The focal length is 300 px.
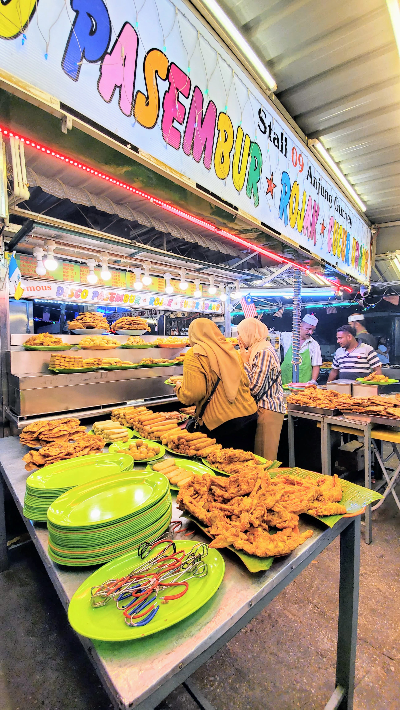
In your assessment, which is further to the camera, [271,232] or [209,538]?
[271,232]

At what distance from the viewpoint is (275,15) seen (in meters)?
2.39

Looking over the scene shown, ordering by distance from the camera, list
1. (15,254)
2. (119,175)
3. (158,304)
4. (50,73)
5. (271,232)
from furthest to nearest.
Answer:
(158,304) → (15,254) → (271,232) → (119,175) → (50,73)

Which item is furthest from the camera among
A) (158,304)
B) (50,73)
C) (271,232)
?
(158,304)

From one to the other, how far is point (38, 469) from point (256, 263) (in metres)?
6.22

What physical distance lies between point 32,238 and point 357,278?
639 centimetres

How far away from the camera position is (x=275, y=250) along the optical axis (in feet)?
14.5

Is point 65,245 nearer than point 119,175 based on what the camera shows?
No

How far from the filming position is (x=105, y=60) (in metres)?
1.76

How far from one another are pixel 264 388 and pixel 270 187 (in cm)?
227

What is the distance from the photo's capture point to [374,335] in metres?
13.1

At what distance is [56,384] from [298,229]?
3.54 m

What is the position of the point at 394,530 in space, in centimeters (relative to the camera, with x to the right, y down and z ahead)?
(227, 206, 350)

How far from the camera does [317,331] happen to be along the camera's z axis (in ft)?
49.2

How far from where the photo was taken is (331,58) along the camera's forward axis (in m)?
2.74

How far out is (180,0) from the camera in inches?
85.7

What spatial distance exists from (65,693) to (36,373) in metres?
2.58

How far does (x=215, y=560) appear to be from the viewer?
3.59 ft

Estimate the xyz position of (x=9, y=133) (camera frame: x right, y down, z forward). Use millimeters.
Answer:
(-1165, -1356, 1829)

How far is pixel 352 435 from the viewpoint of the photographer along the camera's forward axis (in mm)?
5906

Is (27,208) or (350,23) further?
(27,208)

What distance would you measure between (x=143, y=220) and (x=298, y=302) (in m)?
3.18

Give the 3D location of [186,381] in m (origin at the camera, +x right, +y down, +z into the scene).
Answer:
(-0.13, 0.25, 2.86)
